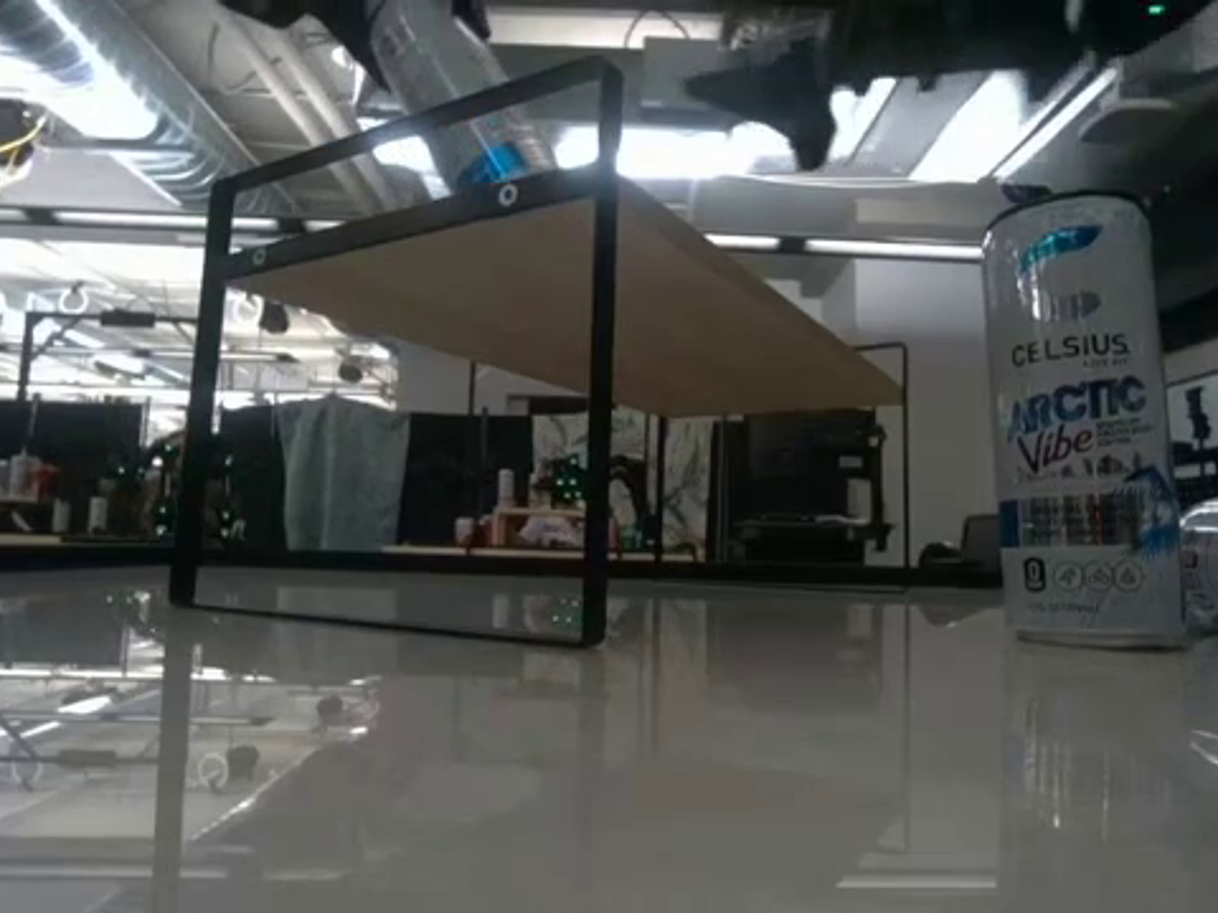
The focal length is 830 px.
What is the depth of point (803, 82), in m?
0.512
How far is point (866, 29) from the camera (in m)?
0.455
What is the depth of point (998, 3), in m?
0.454
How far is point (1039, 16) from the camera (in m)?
0.459
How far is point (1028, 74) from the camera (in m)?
0.490
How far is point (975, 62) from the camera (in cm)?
47.5
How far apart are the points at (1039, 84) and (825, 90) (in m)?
0.121
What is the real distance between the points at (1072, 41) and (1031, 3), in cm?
3.2
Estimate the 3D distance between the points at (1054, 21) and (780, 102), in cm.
15.4
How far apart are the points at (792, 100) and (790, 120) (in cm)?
1.6
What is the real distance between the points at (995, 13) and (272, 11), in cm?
41.5
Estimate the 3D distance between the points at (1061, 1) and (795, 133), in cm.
15.6
